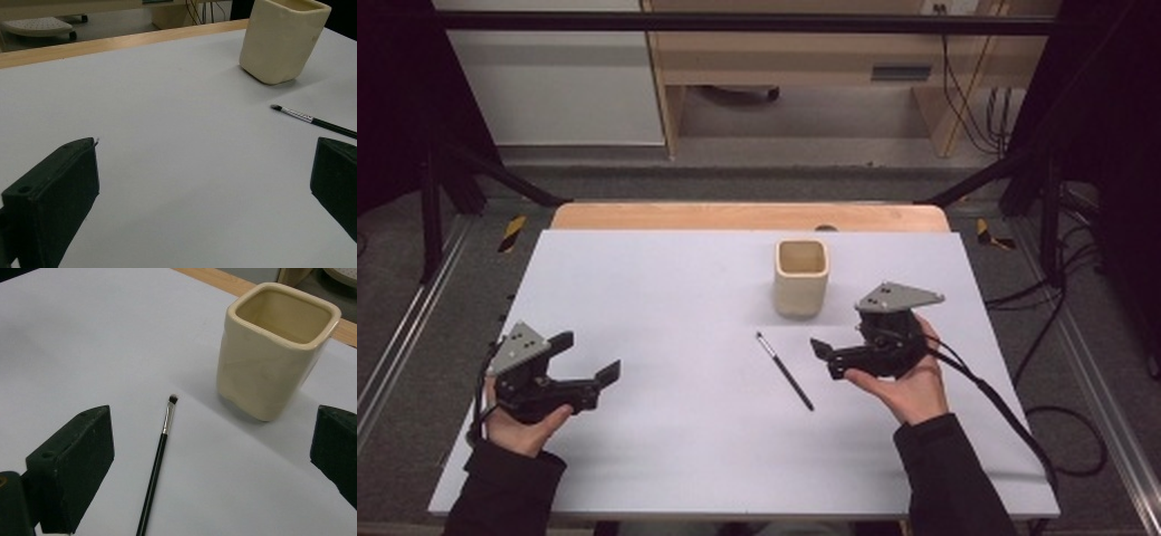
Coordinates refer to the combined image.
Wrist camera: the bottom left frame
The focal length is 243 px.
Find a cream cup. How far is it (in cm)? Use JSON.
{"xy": [274, 348], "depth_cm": 18.6}
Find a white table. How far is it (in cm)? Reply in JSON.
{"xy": [20, 352], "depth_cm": 32.5}
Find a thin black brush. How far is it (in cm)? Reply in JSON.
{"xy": [156, 465], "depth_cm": 23.0}
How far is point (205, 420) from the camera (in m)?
0.264
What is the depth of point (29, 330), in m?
0.352
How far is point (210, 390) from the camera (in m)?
0.290
